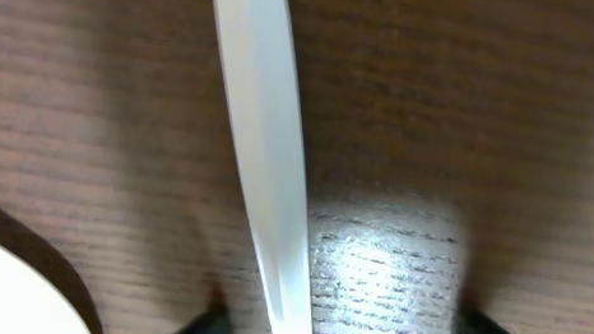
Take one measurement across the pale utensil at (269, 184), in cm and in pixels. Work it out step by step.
True size ~ 1.1 cm
Endpoints: (242, 188), (303, 180)
Size in the image = sqrt((303 - 242)**2 + (188 - 180)**2) = 62 px
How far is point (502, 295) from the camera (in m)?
0.09
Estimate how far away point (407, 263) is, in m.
0.09
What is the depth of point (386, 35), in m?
0.07
